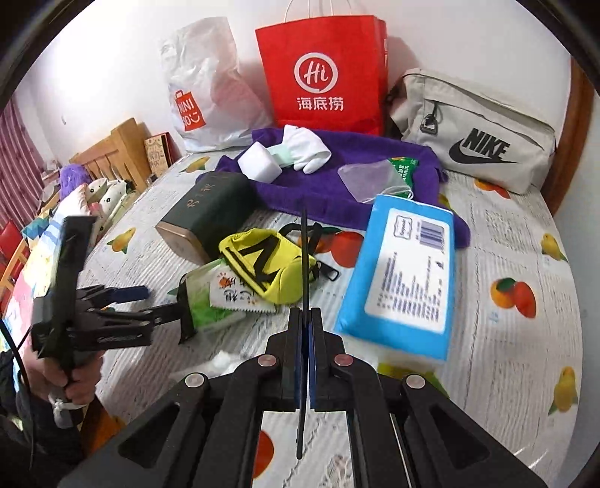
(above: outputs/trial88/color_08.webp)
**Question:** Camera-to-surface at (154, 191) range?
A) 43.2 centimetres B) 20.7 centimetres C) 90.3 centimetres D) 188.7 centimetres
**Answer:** A

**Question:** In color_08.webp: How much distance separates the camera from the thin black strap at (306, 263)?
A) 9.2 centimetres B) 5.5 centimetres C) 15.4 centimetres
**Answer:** C

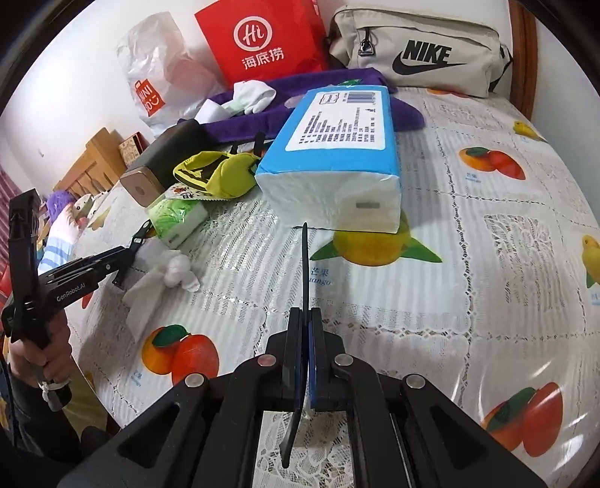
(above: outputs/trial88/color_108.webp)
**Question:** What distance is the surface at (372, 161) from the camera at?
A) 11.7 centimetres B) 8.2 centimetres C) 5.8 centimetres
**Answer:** A

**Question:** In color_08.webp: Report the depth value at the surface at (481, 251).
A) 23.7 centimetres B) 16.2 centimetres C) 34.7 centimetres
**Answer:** A

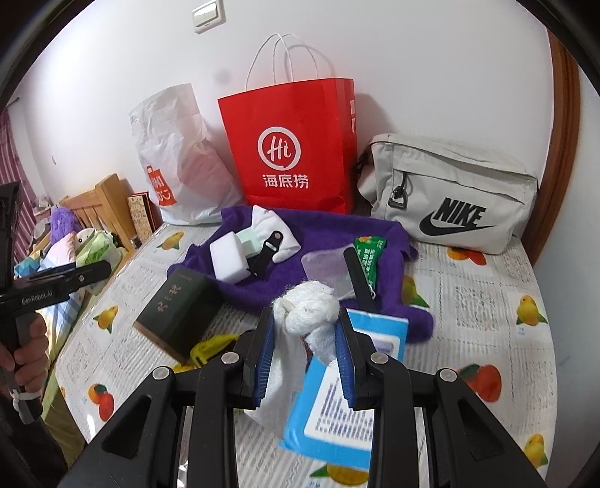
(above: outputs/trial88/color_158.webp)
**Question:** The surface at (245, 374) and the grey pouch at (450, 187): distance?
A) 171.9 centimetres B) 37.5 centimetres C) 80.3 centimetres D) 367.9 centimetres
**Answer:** B

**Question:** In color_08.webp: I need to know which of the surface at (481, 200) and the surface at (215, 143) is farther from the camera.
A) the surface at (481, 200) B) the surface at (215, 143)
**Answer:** B

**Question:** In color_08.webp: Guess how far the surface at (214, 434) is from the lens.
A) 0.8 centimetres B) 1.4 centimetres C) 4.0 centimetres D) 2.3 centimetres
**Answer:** C

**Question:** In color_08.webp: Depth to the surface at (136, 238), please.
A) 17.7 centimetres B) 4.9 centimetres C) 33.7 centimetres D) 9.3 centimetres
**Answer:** C

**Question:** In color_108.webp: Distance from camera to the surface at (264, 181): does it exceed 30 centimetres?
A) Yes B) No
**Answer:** B

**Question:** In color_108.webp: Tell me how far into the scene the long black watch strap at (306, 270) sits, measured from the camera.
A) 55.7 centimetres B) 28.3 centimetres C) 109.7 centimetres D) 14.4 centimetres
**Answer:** D

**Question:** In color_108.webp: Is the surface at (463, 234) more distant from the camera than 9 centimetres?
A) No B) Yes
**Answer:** B

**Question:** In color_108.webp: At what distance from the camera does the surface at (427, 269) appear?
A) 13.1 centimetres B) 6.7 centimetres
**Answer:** A

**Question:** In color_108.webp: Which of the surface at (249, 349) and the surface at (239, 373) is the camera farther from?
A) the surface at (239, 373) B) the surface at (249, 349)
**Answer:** B

